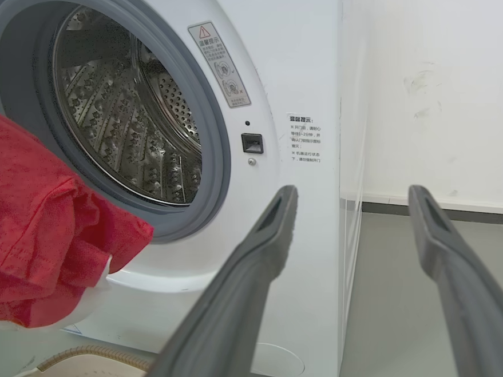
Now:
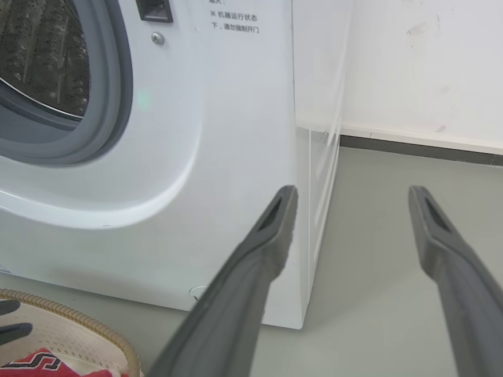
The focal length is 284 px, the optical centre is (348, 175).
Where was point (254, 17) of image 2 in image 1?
[318, 154]
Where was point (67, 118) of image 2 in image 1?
[159, 204]
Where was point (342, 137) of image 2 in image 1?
[364, 204]
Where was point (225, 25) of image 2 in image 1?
[300, 158]
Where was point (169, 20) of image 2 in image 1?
[261, 152]
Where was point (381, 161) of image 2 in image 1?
[400, 224]
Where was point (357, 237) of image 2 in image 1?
[382, 297]
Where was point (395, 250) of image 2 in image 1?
[419, 309]
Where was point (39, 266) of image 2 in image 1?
[113, 326]
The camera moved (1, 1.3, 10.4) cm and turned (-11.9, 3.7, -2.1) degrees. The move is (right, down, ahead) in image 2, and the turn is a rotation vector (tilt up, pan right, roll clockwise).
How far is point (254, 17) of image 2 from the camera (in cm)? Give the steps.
Match in image 1: (318, 154)
Lens distortion: small
Corrected for the turn = (318, 154) rotated by (11.9, -3.7, 2.1) degrees = (300, 91)
Parallax in y = 91 − 17 = 74 px
Pixels from centre = 91 − 175 = -84 px
Depth = (focal length × move down − pixels from centre × move ahead) ÷ parallax = (284 × 1.3 − (-84) × 10.4) ÷ 74 = (369.2 − (-873.6)) ÷ 74 = 1242.8 ÷ 74 = 16.8 cm
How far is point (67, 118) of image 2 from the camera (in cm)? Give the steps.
Match in image 1: (159, 204)
Lens distortion: too large to triangulate
Depth ≈ 35.7 cm
